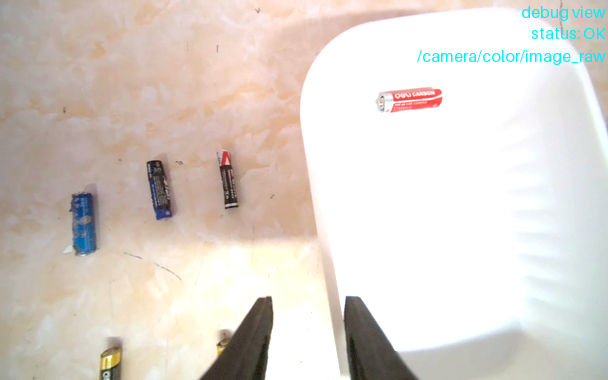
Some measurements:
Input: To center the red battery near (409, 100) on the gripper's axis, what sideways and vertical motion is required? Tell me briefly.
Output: Correction is 3.2 in to the right and 2.7 in up.
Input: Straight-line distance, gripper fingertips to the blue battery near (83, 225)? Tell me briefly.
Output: Distance is 6.9 in.
